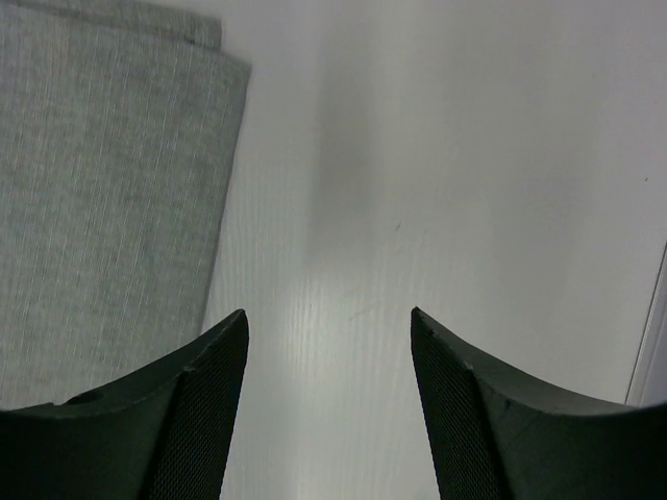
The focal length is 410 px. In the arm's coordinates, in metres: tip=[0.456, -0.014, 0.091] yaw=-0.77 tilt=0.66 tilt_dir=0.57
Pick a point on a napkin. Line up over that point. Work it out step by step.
Napkin: pixel (104, 188)
Spot straight below the gripper: (302, 259)
Offset right in the image ~ -0.095 m
Offset up in the image ~ 0.040 m
Image right, in the arm's axes = (cos(yaw), sin(yaw)) = (cos(-0.77), sin(-0.77)) = (0.718, -0.696)
Image up, in the arm's axes = (-sin(yaw), cos(yaw)) = (0.696, 0.718)
Move = offset right * image right + offset up * image up = -0.095 * (0.718, -0.696) + 0.040 * (0.696, 0.718) = (-0.040, 0.095) m
New position = tip + move = (0.456, -0.014) + (-0.040, 0.095) = (0.416, 0.081) m
Length of the move = sqrt((-0.040)**2 + 0.095**2) = 0.103 m
Lined up before moving (within 0.02 m)? 0.103 >= 0.02, so no
